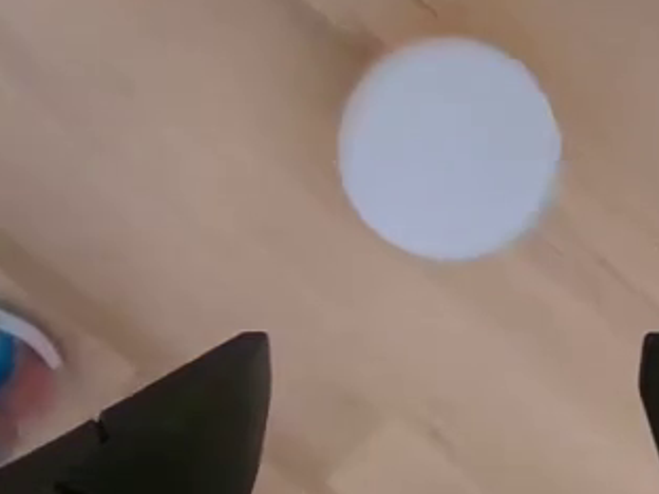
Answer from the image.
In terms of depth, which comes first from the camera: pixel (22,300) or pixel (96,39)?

pixel (96,39)

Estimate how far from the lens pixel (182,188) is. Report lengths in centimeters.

approximately 22.4cm

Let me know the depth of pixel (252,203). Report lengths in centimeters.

approximately 22.1cm

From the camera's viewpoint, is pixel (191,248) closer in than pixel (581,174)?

no

